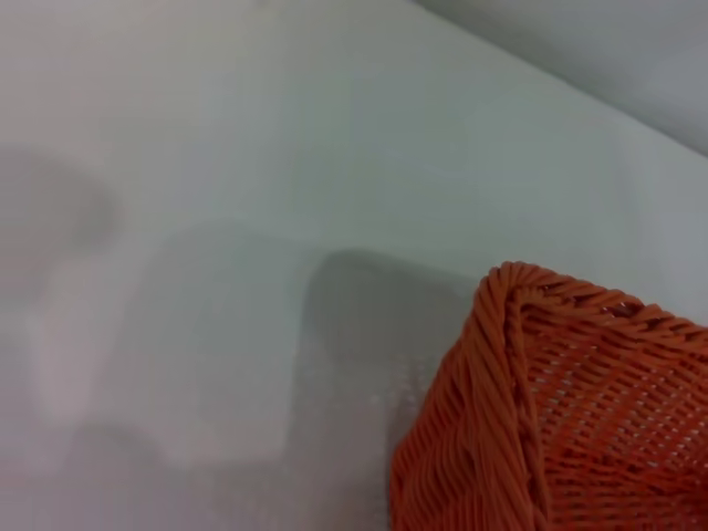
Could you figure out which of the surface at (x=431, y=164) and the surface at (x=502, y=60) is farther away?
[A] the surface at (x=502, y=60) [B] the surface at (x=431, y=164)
[A]

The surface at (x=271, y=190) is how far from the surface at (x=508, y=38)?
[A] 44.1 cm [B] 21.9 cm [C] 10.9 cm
[B]

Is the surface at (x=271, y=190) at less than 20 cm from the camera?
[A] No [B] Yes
[A]

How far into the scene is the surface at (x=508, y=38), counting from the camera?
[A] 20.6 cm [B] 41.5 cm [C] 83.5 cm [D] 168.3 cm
[B]

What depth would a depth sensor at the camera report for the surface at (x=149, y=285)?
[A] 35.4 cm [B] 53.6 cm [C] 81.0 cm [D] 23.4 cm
[D]

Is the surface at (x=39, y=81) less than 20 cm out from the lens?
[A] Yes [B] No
[B]

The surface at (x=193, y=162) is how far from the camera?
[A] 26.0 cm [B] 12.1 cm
[A]

